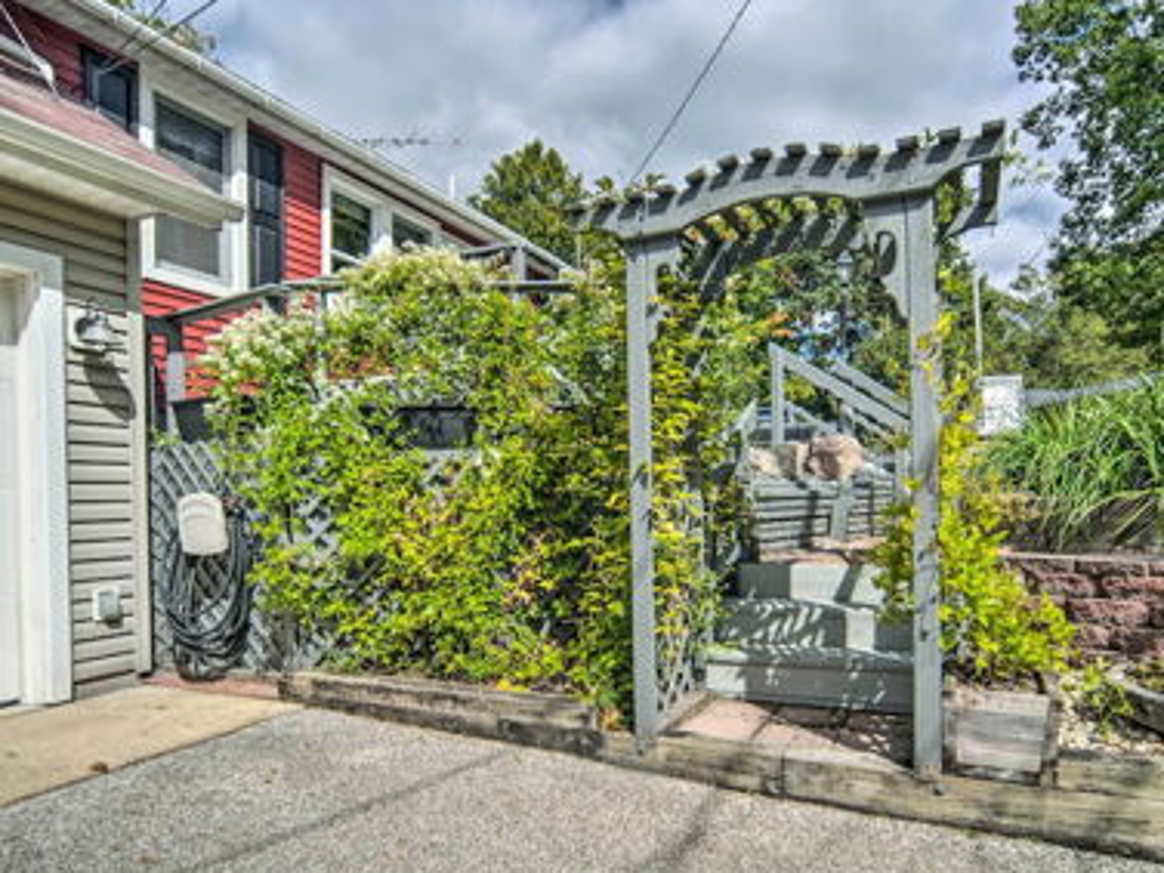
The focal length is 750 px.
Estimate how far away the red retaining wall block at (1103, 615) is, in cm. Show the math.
Opposite edges: (1067, 610), (1148, 613)
Real size ≈ 37.0 cm
Apparent size = sqrt((1148 - 1067)^2 + (613 - 610)^2) = 81 px
Distance from the camera = focal length * real size / apparent size = 750 * 37.0 / 81 = 342.6 cm
